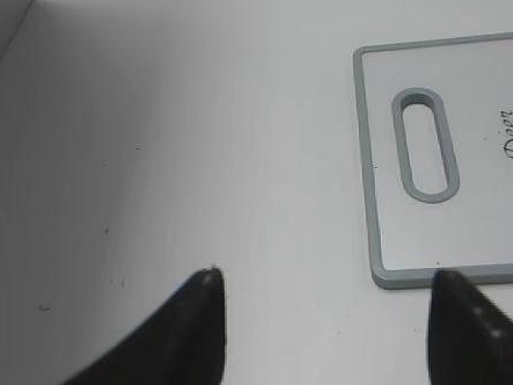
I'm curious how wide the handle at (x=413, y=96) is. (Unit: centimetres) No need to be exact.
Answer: 4 centimetres
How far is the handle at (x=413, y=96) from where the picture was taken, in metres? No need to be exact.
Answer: 0.45 metres
